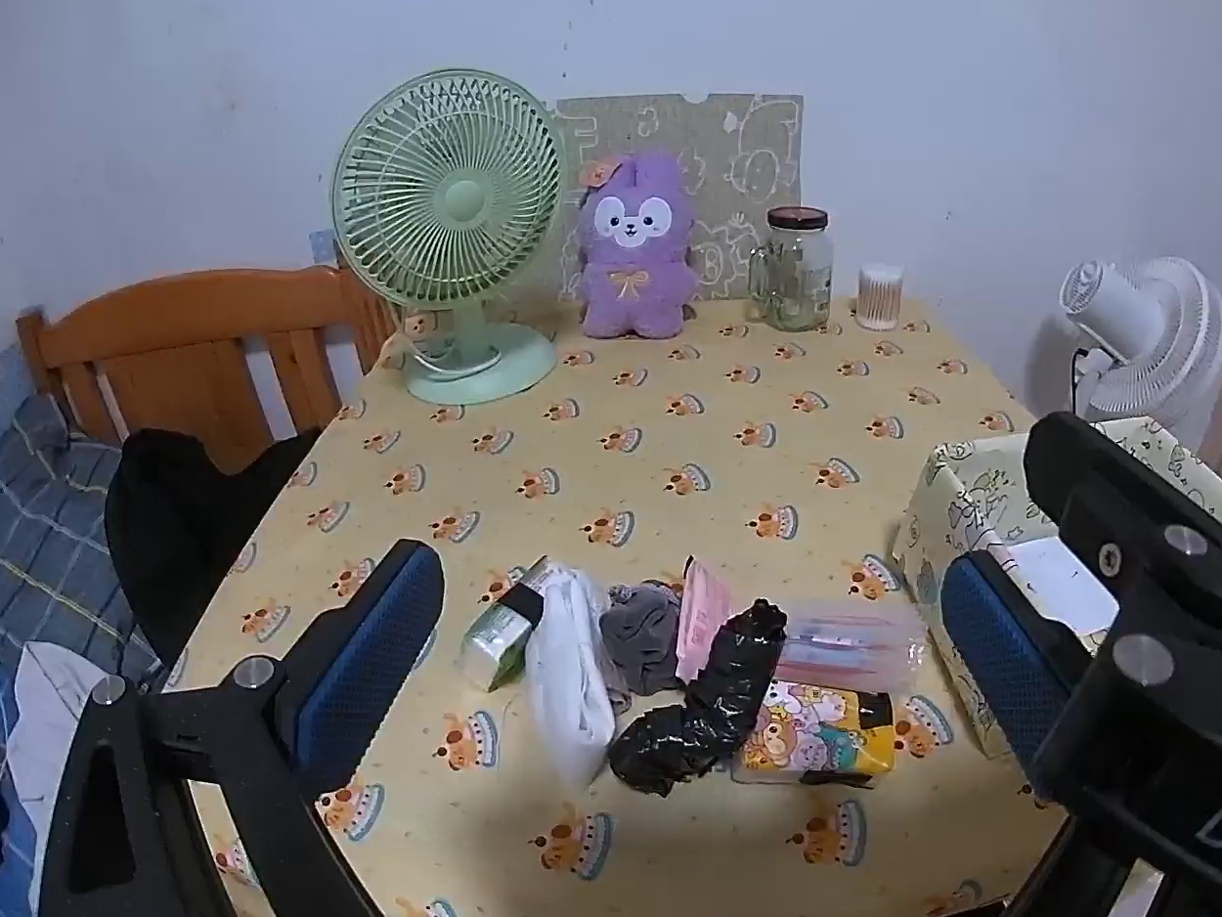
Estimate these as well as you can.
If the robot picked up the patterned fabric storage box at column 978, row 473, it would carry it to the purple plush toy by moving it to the left in the frame.
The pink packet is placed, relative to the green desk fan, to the right in this shot.
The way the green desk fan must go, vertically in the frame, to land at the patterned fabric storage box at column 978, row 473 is down.
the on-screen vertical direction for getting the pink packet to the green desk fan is up
